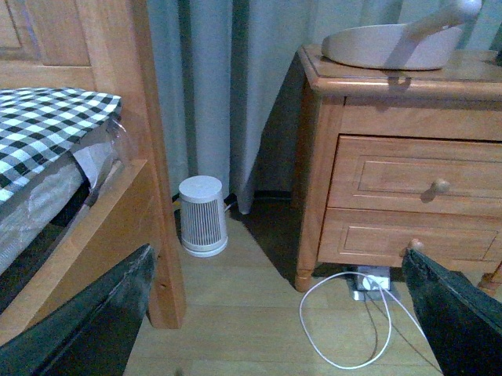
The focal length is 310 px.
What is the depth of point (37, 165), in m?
0.267
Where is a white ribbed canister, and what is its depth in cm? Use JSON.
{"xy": [202, 215], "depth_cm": 82.2}
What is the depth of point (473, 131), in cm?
50.1
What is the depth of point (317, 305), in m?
0.747
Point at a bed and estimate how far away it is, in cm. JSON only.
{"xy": [48, 126], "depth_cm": 29.7}
